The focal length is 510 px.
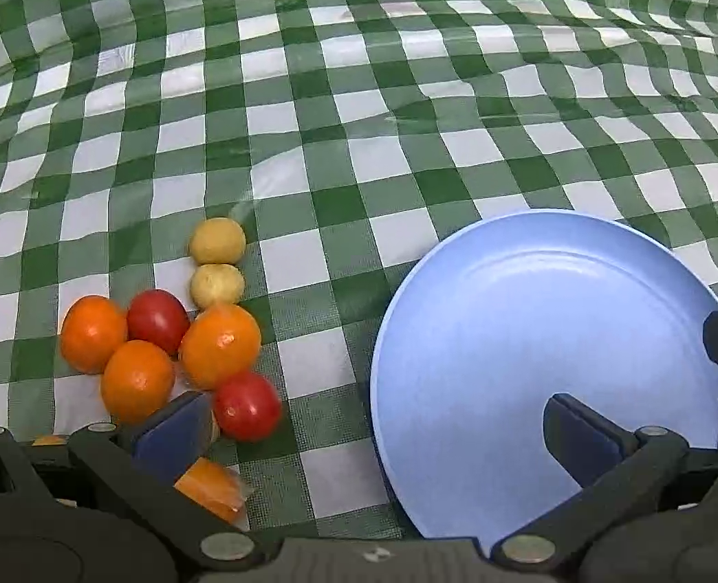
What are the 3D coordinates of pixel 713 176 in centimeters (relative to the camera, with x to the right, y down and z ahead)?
(30.1, -9.6, 34.9)

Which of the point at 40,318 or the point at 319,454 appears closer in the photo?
the point at 319,454

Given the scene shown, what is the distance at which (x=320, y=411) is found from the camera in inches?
10.33

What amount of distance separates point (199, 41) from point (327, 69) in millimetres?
122

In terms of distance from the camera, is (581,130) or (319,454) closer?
(319,454)

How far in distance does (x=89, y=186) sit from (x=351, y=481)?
0.898ft

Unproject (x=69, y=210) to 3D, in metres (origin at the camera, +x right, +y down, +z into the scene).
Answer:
(-0.210, -0.056, 0.322)

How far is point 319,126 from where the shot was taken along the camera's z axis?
36.2 cm

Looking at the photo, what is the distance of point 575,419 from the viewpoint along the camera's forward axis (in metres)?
0.12

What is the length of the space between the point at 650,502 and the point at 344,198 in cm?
28.6

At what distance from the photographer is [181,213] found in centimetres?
32.3

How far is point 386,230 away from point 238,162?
0.12 metres

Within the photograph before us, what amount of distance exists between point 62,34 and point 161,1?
0.347 ft

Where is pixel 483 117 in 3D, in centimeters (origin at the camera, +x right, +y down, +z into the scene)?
(9.5, -13.4, 36.8)

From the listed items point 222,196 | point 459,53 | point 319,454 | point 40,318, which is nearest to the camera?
point 319,454

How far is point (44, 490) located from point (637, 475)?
3.84 inches

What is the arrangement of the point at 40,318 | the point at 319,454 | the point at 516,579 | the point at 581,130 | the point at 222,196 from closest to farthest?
1. the point at 516,579
2. the point at 319,454
3. the point at 40,318
4. the point at 222,196
5. the point at 581,130

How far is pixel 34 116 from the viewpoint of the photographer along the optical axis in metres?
0.36

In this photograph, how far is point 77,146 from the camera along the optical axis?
1.152 feet

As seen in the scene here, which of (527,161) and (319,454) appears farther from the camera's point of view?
(527,161)

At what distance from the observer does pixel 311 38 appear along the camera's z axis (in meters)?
0.40

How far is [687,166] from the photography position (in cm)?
35.2

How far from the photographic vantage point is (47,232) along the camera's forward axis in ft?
1.03
